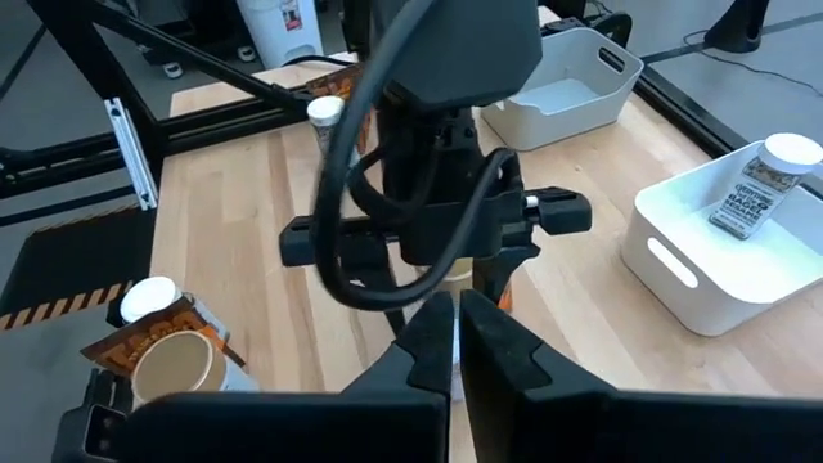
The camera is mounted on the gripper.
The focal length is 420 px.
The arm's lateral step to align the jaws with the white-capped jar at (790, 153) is 33.3 cm right.
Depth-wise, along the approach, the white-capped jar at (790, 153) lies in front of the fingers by 28.5 cm.
